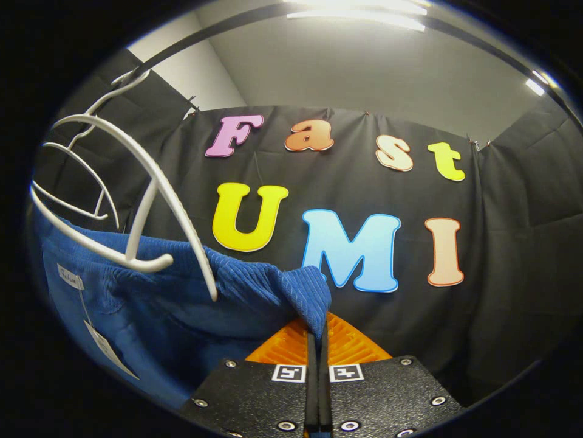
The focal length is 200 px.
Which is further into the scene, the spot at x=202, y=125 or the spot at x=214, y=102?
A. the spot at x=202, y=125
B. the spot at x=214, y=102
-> B.
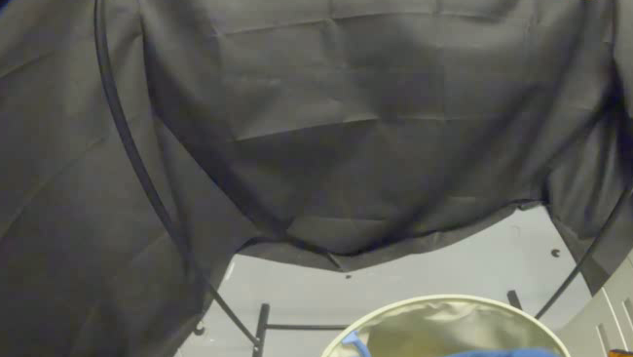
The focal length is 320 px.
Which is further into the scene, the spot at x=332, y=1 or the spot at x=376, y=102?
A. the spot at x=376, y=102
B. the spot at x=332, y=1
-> A.
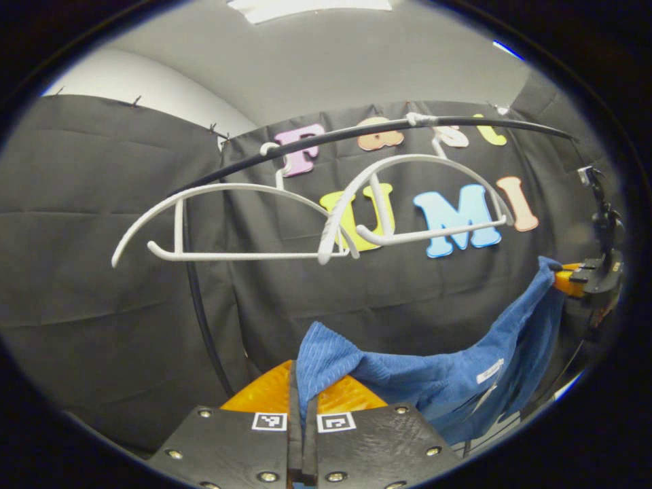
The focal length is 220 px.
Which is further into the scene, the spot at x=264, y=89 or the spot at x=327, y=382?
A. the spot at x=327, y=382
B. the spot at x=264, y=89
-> B.
